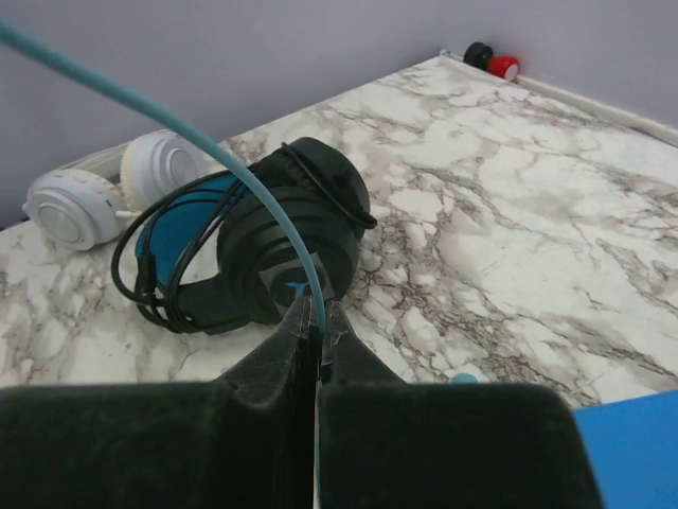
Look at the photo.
Relative to the camera, the spot at <581, 274> is deeper than the spot at <563, 370> by 2.0 inches.
Between the spot at <400, 401> and the spot at <339, 267>, the one closer to the camera is the spot at <400, 401>.
distance from the spot at <400, 401> to the spot at <563, 370> is roughly 11.1 inches
Of the spot at <107, 206> and the spot at <360, 234>, the shallower in depth is the spot at <360, 234>.
The distance of the spot at <107, 206> from the spot at <339, 267> is about 10.0 inches.
From where the picture was taken, the spot at <153, 357> is about 12.7 inches away.
